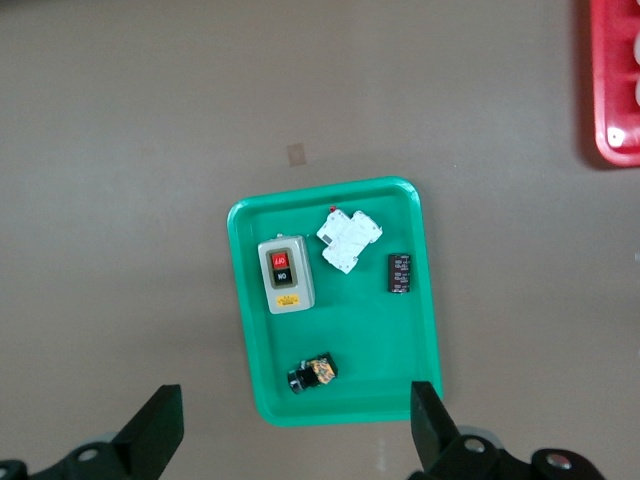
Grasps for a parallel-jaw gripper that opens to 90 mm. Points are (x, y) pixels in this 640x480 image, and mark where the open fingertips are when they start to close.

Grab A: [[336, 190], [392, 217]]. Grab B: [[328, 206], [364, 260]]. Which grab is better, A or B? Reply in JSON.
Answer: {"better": "B", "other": "slips"}

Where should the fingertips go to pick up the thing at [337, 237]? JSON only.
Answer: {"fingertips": [[323, 209], [366, 258]]}

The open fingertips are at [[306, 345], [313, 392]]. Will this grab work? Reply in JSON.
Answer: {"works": true}

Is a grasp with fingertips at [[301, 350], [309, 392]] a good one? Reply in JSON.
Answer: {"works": true}

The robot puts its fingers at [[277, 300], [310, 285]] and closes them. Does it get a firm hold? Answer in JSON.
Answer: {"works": false, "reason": "too_narrow"}

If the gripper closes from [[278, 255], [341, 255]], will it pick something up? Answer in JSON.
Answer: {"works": false, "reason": "finger_hits_object"}

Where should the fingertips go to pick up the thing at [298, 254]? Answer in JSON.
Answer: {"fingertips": [[261, 279], [319, 271]]}

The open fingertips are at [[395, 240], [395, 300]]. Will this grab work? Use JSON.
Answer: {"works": true}

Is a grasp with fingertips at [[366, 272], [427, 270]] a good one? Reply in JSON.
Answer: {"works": false, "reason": "blocked"}

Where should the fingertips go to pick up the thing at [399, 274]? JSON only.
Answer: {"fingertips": [[397, 245], [399, 295]]}

